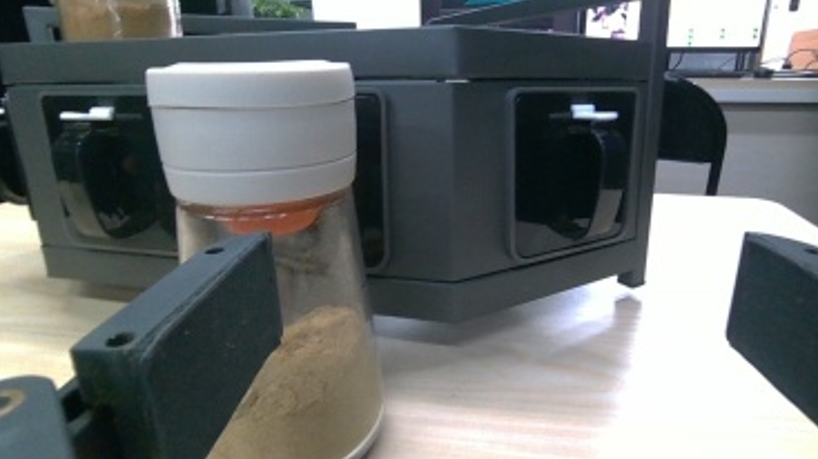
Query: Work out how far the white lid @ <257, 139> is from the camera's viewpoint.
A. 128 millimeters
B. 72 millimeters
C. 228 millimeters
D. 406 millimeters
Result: A
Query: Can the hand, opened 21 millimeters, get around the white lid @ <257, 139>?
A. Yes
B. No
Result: B
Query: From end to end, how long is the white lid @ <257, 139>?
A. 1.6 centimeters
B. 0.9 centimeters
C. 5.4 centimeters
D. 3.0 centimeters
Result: C
